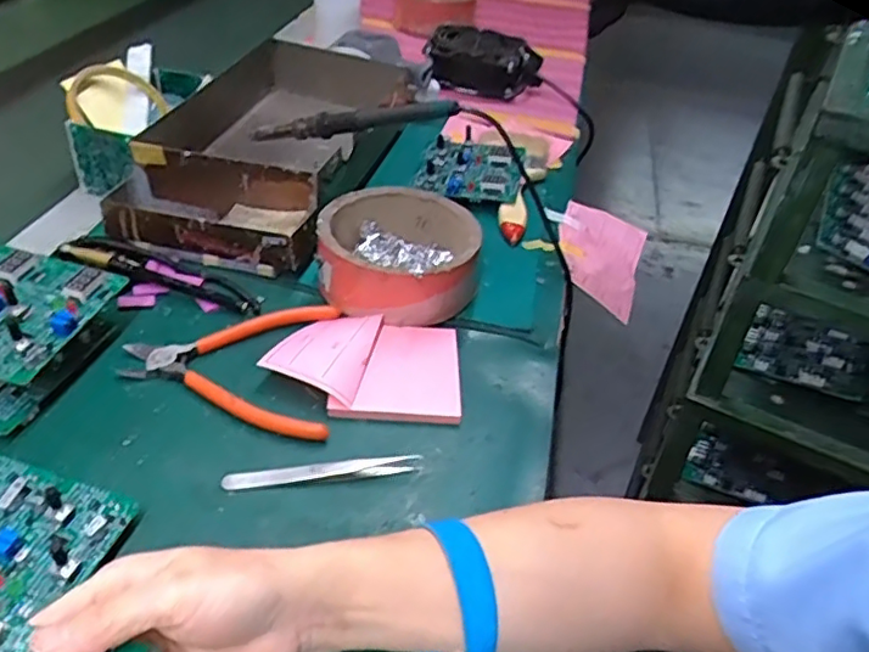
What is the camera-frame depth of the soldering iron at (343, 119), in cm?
59.3
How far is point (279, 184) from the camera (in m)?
0.62
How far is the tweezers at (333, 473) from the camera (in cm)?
40.8
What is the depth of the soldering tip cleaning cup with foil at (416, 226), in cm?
54.1
